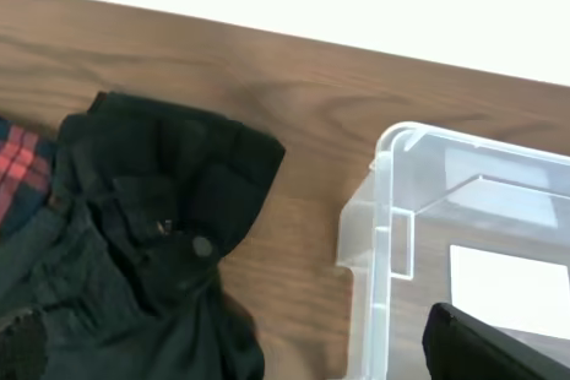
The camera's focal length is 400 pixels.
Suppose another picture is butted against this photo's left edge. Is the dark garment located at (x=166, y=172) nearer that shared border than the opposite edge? Yes.
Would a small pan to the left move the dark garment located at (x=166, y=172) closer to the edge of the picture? No.
